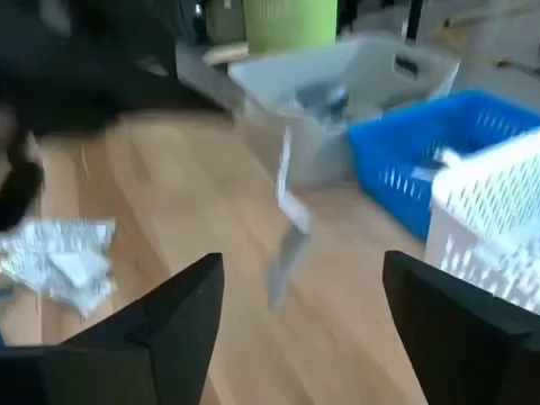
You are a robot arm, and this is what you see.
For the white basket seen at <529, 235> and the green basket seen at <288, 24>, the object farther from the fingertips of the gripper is the green basket.
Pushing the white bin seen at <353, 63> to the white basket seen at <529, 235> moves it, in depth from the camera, closer
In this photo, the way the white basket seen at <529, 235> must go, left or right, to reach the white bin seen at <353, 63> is left.
